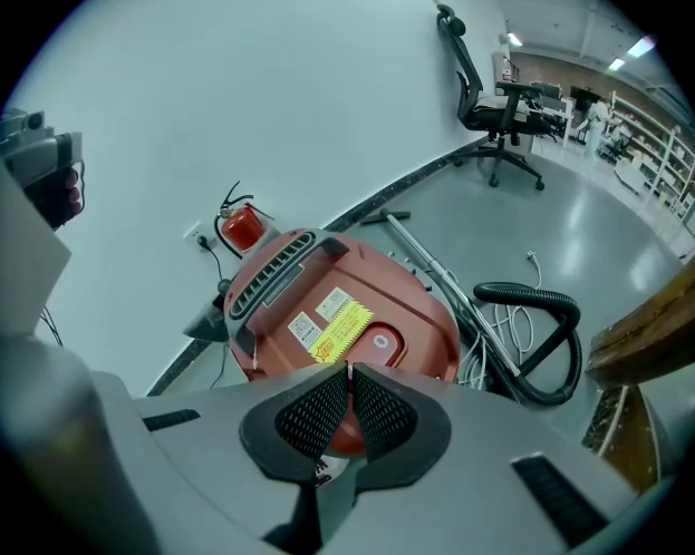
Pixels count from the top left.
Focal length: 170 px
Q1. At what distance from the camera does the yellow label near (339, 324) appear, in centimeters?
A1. 13.6

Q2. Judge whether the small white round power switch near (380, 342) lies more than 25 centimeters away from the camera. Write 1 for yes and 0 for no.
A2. 0

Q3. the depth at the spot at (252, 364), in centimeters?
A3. 13.0

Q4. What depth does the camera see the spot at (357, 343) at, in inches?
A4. 4.9

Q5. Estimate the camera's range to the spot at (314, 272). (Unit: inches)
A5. 6.6

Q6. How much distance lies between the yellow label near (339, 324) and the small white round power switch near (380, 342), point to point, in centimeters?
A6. 3.6

